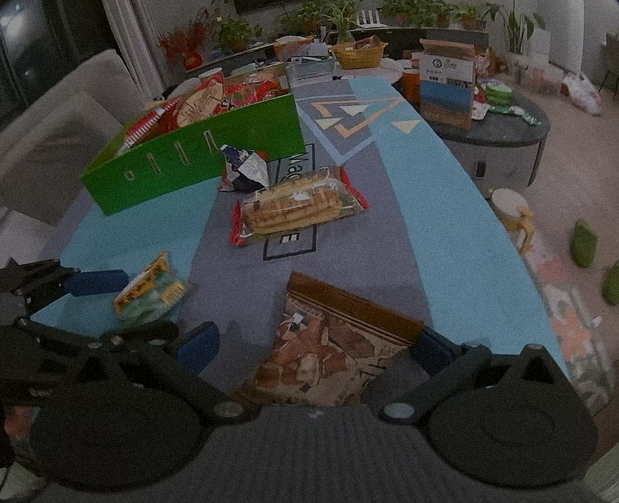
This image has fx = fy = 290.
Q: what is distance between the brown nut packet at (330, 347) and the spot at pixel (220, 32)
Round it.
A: ~256 cm
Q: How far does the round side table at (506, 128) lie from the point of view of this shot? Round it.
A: ~61 cm
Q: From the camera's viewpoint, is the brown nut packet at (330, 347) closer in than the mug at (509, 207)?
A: yes
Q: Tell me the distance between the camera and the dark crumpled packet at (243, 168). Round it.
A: ~24 cm
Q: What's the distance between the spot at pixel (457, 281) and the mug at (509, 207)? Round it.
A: ~52 cm
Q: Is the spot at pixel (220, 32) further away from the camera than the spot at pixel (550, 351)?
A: yes
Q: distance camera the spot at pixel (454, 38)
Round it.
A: ~176 cm
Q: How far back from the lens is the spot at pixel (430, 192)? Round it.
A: ~22 cm
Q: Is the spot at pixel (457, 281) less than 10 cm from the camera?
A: no
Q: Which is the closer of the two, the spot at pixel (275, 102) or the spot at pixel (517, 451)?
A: the spot at pixel (517, 451)
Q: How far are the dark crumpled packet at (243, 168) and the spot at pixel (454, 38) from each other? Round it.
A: ~267 cm
